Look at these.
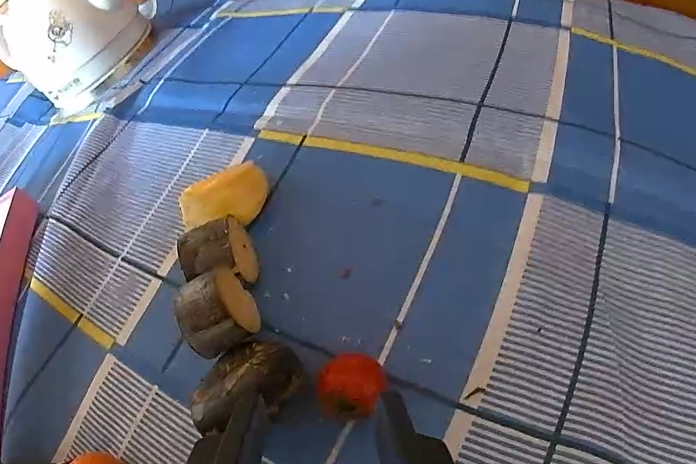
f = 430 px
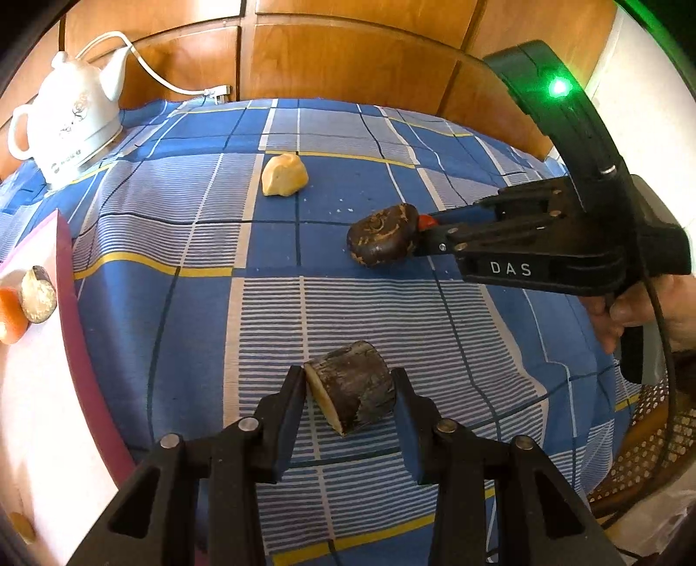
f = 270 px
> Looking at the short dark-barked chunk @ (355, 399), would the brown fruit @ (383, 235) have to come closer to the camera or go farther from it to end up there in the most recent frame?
Closer.
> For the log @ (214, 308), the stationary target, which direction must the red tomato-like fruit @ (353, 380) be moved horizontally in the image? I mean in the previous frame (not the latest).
Left.
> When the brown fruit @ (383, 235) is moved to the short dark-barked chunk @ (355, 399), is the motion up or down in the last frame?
Down.
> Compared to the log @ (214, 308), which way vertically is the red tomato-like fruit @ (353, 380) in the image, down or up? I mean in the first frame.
Down.
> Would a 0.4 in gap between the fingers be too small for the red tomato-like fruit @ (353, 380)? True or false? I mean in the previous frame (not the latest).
True.
